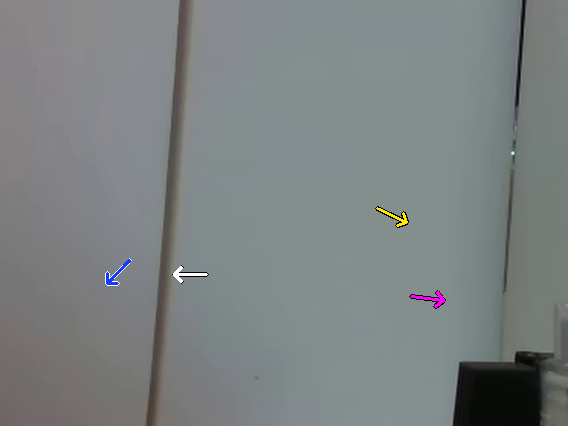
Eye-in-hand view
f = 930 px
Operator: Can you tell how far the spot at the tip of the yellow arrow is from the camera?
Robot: 65.1 cm.
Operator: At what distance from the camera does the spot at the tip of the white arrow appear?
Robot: 47.2 cm.
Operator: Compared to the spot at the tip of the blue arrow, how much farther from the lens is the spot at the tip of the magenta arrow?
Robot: 25.8 cm.
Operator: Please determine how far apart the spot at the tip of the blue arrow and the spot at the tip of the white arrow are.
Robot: 4.2 cm.
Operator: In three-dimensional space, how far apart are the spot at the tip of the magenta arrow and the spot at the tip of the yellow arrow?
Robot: 8.4 cm.
